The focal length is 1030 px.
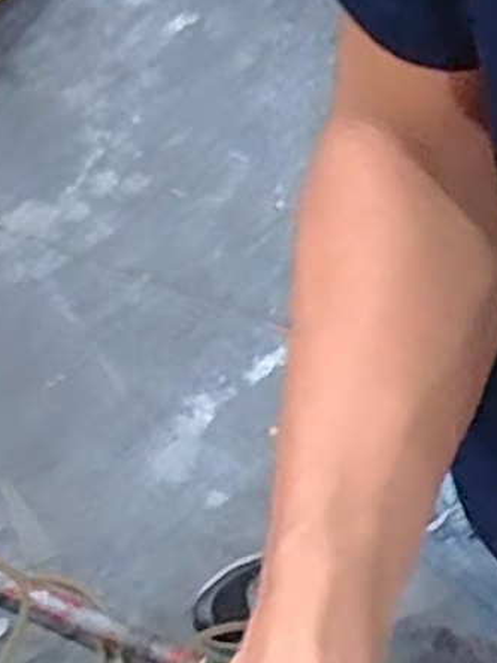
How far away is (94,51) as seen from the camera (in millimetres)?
1679

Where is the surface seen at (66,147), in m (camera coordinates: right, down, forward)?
(-0.286, -0.290, 1.621)

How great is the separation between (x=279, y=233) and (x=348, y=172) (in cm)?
120.4

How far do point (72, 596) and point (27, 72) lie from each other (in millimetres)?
839

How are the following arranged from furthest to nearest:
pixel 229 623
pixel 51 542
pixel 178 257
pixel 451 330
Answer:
pixel 178 257 > pixel 51 542 > pixel 229 623 > pixel 451 330

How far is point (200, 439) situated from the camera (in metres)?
1.420

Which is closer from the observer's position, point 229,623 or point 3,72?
point 229,623

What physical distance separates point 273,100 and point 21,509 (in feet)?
2.446

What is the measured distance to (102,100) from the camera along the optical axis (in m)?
1.660

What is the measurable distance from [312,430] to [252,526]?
1.066 metres

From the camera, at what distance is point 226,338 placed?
1.488m

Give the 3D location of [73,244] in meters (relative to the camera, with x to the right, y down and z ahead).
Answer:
(-0.266, -0.133, 1.571)

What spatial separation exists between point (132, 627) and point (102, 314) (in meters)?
0.466

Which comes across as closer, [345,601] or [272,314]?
[345,601]

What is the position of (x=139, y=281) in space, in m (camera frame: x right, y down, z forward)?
(-0.163, -0.075, 1.543)

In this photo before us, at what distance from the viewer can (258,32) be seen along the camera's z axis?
1.687 meters

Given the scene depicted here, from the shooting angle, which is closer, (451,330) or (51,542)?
(451,330)

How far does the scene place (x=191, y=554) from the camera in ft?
4.439

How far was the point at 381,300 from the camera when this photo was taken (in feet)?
1.074

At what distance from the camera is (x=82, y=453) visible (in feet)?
4.680

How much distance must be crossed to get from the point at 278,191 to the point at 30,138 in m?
0.404

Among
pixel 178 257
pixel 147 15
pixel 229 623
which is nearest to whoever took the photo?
pixel 229 623

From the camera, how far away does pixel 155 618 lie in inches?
51.72
